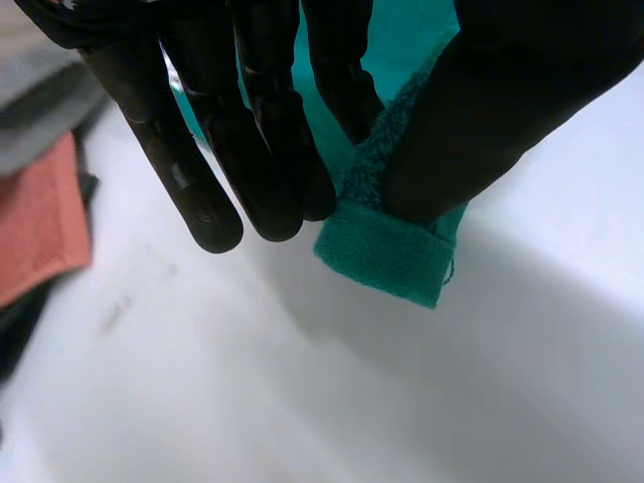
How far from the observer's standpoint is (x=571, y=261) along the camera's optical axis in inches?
6.27

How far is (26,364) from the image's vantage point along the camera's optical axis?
0.259 meters

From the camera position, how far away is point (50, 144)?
31.8 cm

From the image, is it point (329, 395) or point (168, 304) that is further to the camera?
point (168, 304)

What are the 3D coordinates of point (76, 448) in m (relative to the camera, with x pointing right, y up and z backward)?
(-0.138, -0.114, -0.219)

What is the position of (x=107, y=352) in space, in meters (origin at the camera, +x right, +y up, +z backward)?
(-0.131, -0.065, -0.238)

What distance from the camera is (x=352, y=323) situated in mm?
184

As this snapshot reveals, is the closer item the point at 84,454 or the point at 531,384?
the point at 531,384

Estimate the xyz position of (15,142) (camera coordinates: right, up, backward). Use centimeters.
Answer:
(-24.3, 8.1, -31.0)

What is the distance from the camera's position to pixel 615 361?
0.145m

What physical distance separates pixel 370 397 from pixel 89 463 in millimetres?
163

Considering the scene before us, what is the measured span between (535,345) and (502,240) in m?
0.045

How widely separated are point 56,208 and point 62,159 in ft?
0.155

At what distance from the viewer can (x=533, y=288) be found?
0.162 meters

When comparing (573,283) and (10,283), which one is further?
(10,283)

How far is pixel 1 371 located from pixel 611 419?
34.0 centimetres

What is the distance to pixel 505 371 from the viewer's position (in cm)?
15.5

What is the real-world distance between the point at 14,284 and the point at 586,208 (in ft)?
1.124

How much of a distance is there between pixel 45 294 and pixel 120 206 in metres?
0.080

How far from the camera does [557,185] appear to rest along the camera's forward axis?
0.171 meters

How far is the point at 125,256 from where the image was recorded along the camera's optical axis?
0.263 m

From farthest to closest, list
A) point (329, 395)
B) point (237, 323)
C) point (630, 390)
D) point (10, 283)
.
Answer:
point (10, 283) > point (237, 323) > point (329, 395) > point (630, 390)

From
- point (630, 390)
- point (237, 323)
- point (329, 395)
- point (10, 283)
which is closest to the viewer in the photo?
point (630, 390)
